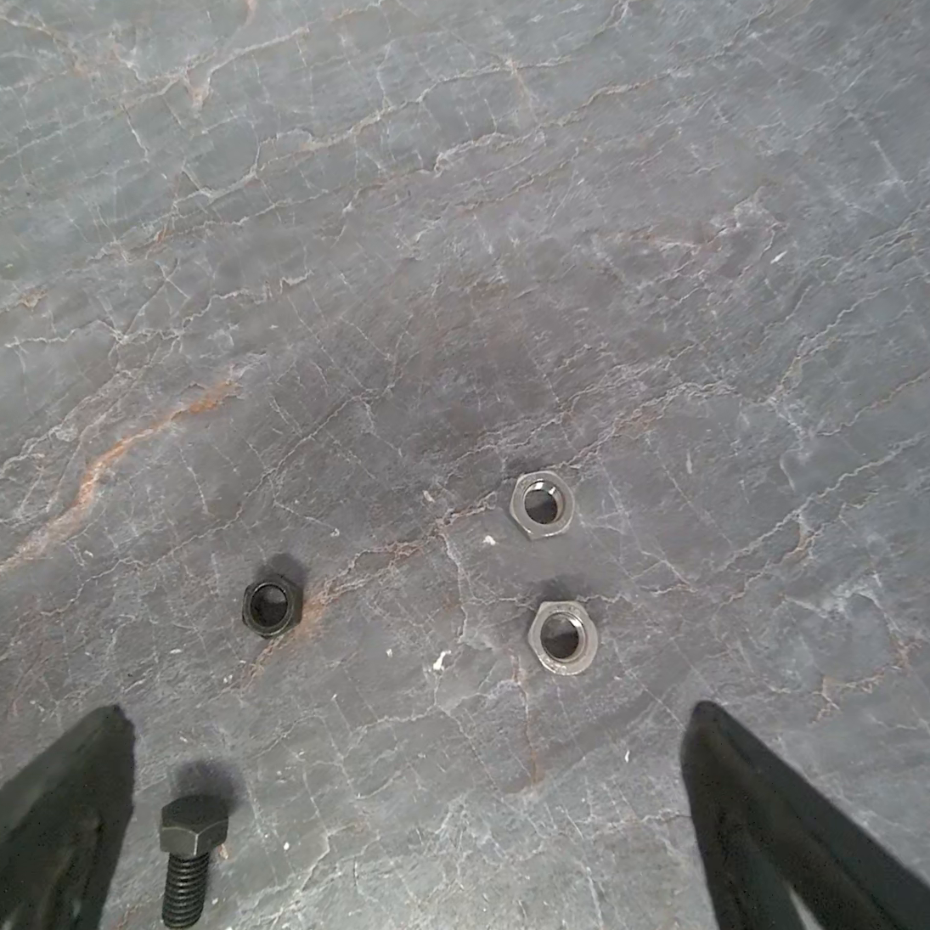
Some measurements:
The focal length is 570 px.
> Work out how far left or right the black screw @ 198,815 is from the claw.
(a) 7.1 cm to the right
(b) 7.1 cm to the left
b
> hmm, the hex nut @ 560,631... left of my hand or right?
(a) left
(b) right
b
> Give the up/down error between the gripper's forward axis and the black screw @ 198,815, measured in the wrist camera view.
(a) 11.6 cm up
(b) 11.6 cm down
b
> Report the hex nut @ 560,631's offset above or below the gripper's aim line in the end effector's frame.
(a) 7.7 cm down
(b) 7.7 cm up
a
